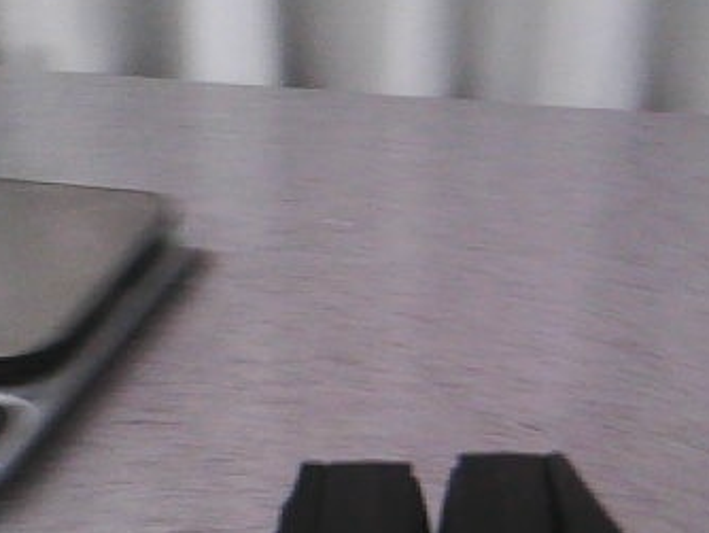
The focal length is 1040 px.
> I need the actual distance from the spot at pixel <9, 381> to the spot at pixel <368, 328>, not the on-screen one.
[A] 6.0in [B] 16.3in [C] 9.9in
[A]
> I need the actual distance from the spot at pixel <245, 347> to the spot at pixel <43, 187>, not the on-screen one.
[A] 3.2in [B] 5.4in
[B]
> I need the actual distance from the spot at pixel <446, 400> to the spot at pixel <444, 374>, not the on-screen one.
[A] 0.7in [B] 1.4in
[A]
> Estimate the distance between the camera and the spot at pixel <444, 374>.
[A] 17.0in [B] 7.9in
[A]
> What's the distance to the spot at pixel <9, 381> from the camera position?
[A] 31.2in [B] 15.6in
[B]
